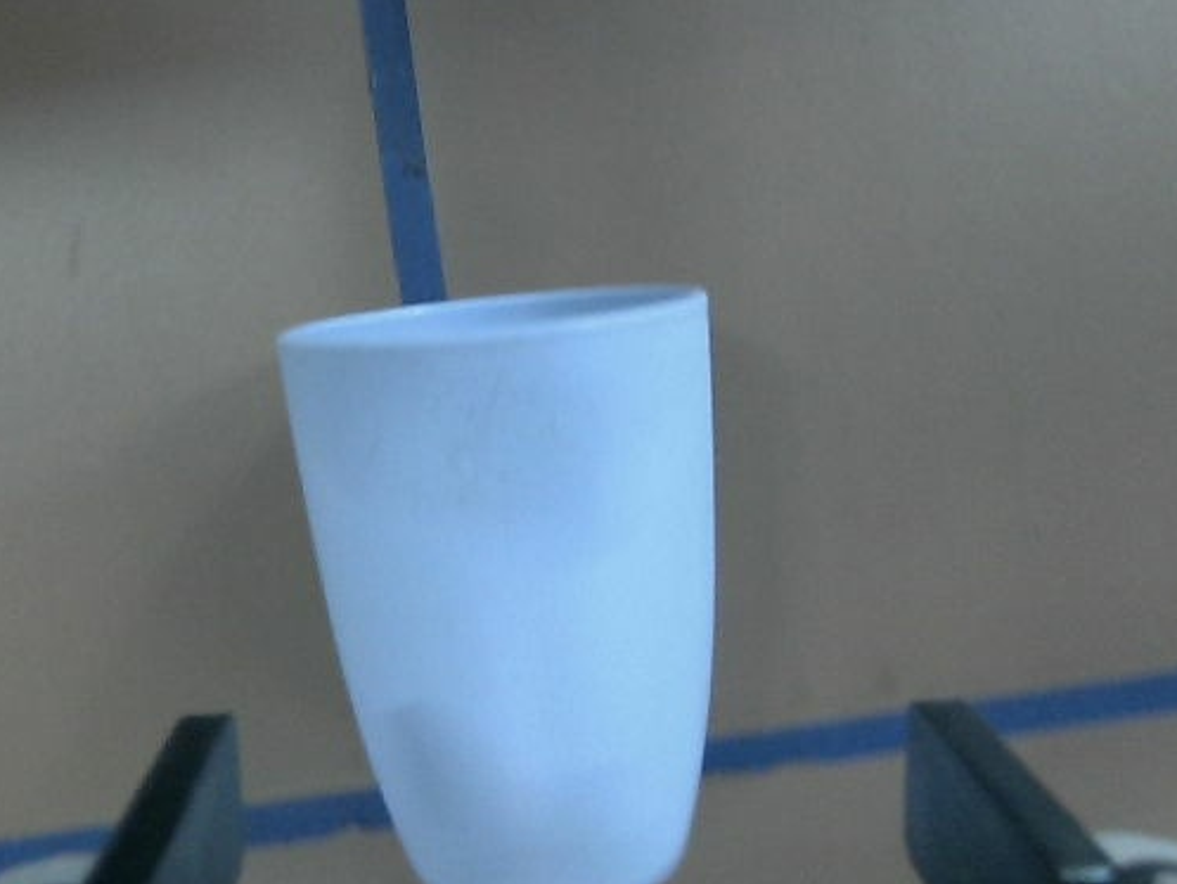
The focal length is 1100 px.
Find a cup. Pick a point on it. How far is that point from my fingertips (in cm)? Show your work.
Where the fingertips would meet: at (565, 734), depth ≈ 16.0 cm
Cup: at (507, 451), depth ≈ 16.5 cm
Ahead = object depth − fingertip depth = 16.5 − 16.0 = 0.5 cm
Right of the fingertips ≈ -0.8 cm
Down from the fingertips ≈ -4.1 cm
Straight-line distance = √(ahead² + right² + down²) = √(0.5² + (-0.8)² + (-4.1)²) = 4.2 cm
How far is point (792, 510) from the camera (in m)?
0.24
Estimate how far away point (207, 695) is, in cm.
23.6
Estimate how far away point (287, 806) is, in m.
0.24
